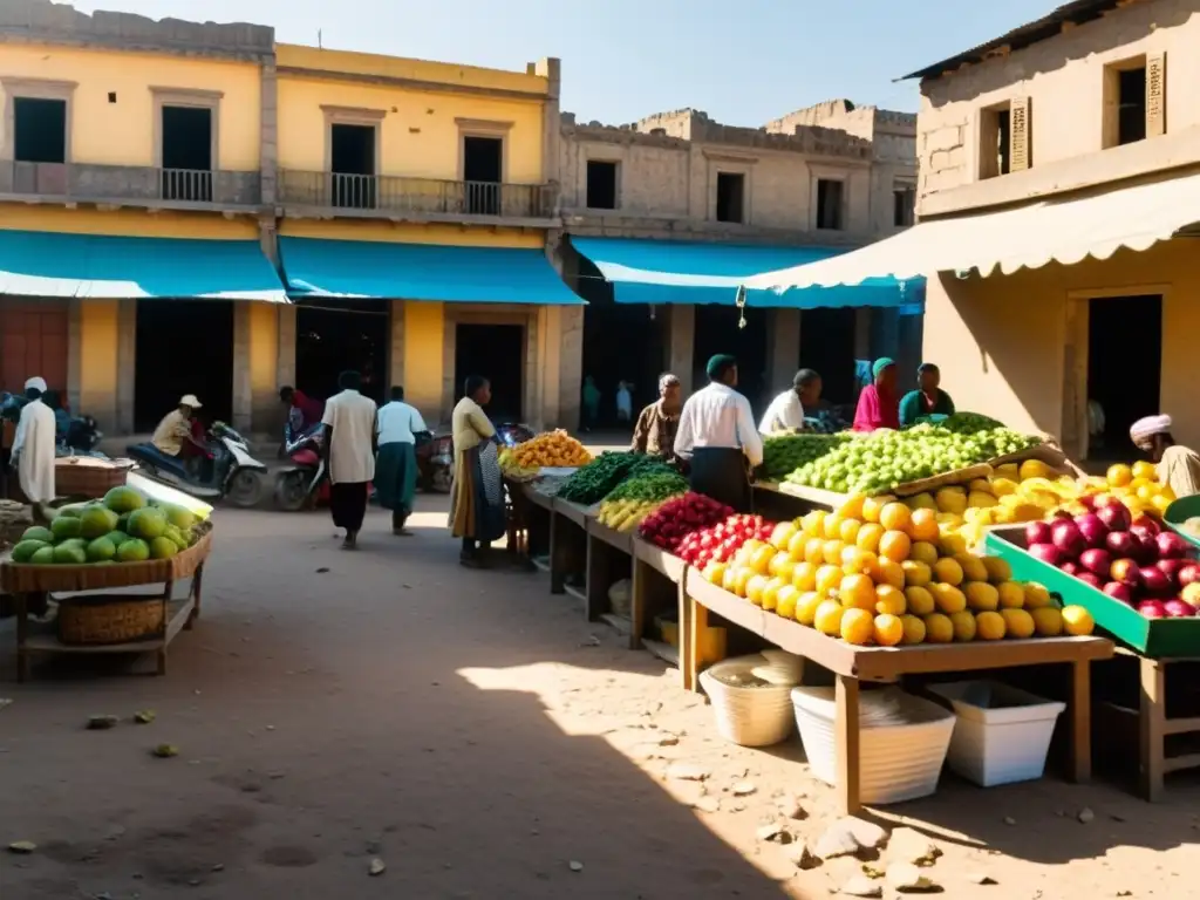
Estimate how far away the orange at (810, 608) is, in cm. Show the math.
Opposite edges: (813, 591), (800, 623)
Actual span ≈ 15.0 cm
Span in the image = sqrt((813 - 800)^2 + (623 - 591)^2) = 35 px
Focal length ≈ 1170 px
Distance from the camera = focal length * actual span / span in the image = 1170 * 15.0 / 35 = 501.4 cm
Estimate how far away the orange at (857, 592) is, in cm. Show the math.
Opposite edges: (857, 573), (857, 608)
Actual span ≈ 14.1 cm
Span in the image = 608 - 573 = 35 px
Distance from the camera = focal length * actual span / span in the image = 1170 * 14.1 / 35 = 471.3 cm
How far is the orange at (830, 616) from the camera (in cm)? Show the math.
Opposite edges: (832, 599), (825, 634)
Actual span ≈ 14.8 cm
Span in the image = sqrt((832 - 825)^2 + (634 - 599)^2) = 36 px
Distance from the camera = focal length * actual span / span in the image = 1170 * 14.8 / 36 = 481.0 cm
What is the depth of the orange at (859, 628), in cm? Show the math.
Opposite edges: (857, 608), (857, 644)
Actual span ≈ 14.5 cm
Span in the image = 644 - 608 = 36 px
Distance from the camera = focal length * actual span / span in the image = 1170 * 14.5 / 36 = 471.2 cm
